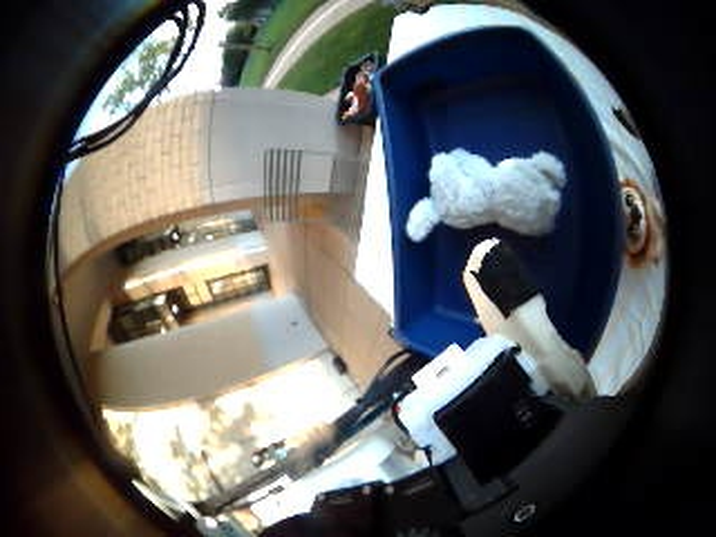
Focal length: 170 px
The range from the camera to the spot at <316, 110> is 965 mm.
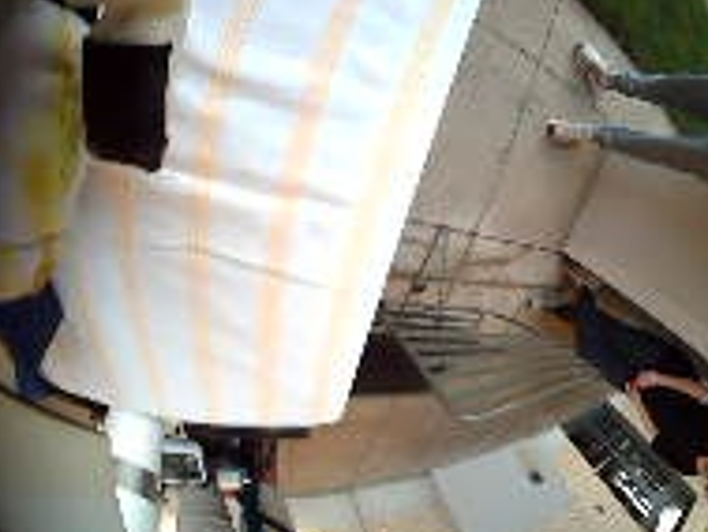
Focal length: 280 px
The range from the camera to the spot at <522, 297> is 1446 mm.
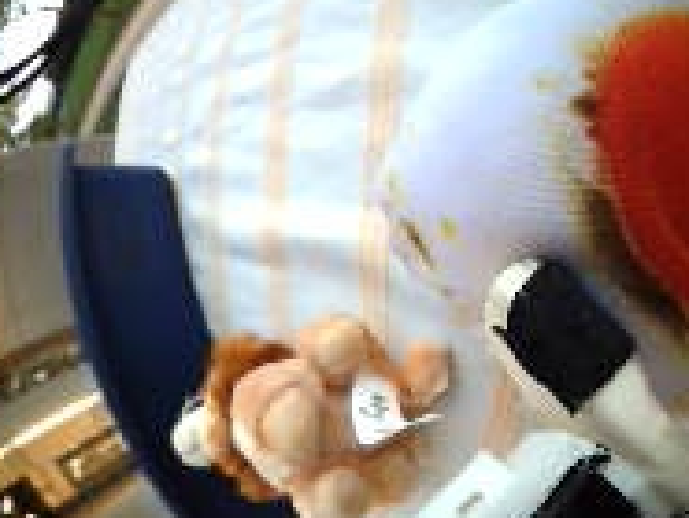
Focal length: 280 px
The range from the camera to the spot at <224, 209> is 181 mm.
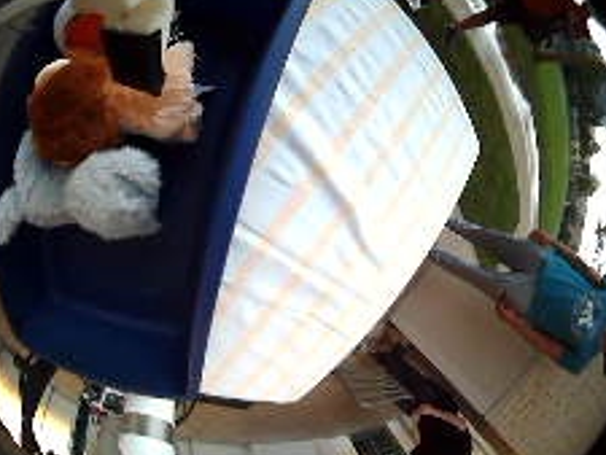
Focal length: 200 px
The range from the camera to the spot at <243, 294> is 244 mm.
